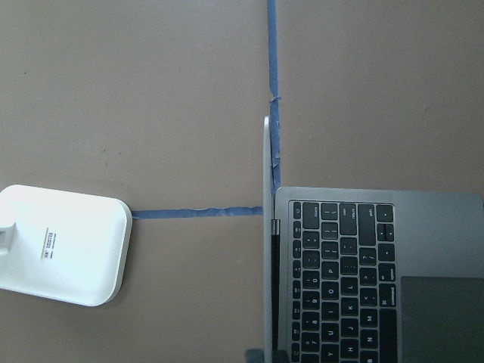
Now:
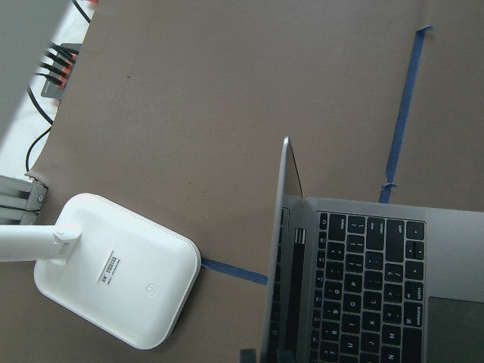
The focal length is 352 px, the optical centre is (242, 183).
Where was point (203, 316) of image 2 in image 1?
[146, 261]
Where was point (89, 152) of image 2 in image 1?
[7, 150]
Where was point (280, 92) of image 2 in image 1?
[164, 47]
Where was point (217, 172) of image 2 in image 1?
[126, 133]
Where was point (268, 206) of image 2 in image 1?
[178, 150]
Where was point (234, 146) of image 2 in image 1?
[135, 106]
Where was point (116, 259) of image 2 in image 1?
[52, 233]
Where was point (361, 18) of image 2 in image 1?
out of view
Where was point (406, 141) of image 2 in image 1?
[281, 58]
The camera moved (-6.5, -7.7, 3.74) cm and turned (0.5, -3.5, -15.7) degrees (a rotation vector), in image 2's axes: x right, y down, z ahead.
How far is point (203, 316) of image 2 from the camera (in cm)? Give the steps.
Same point in image 1: (146, 261)
Lens distortion: small
Corrected for the turn = (146, 261) rotated by (-0.5, 3.5, 15.7) degrees = (151, 237)
Parallax in y = 237 - 316 = -79 px
Pixels from centre = 237 - 183 = 54 px
Depth = (focal length * move down - pixels from centre * move ahead) / parallax = (352 * (-7.7) - 54 * 3.74) / (-79) = (-2710.4 - 201.96) / (-79) = -2912.36 / (-79) = 36.9 cm
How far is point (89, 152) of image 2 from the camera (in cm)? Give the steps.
Same point in image 1: (7, 150)
Lens distortion: small
Corrected for the turn = (7, 150) rotated by (-0.5, 3.5, 15.7) degrees = (53, 97)
Parallax in y = 97 - 152 = -55 px
Pixels from centre = 97 - 183 = -86 px
Depth = (focal length * move down - pixels from centre * move ahead) / parallax = (352 * (-7.7) - (-86) * 3.74) / (-55) = (-2710.4 - (-321.64)) / (-55) = -2388.76 / (-55) = 43.4 cm
